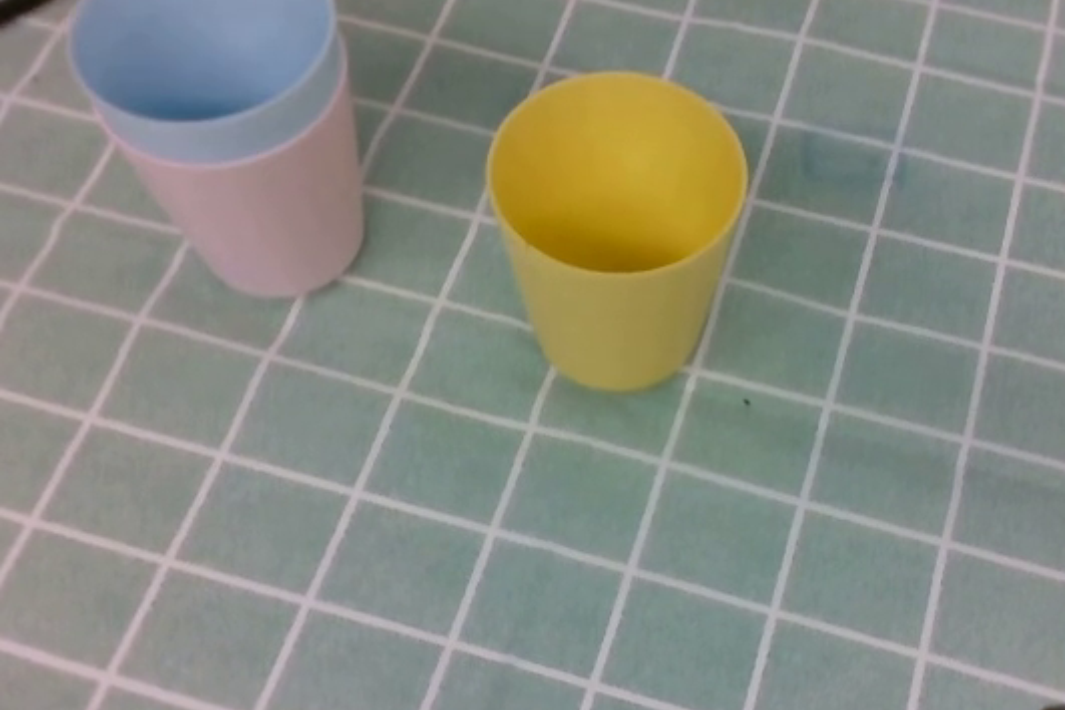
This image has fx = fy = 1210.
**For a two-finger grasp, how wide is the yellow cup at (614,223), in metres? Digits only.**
0.075

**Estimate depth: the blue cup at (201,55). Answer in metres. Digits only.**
0.402

